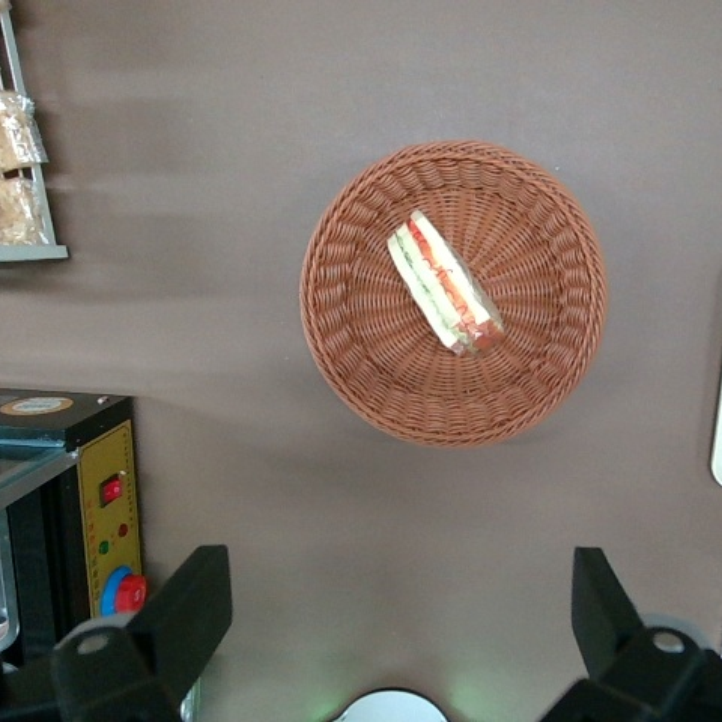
The round reddish-brown basket is roughly 11 inches across.
Comparing the round reddish-brown basket with the sandwich, the nearer to the camera is the sandwich.
Between the sandwich at (x=442, y=285) and the round reddish-brown basket at (x=358, y=354), the distance is 6 inches.
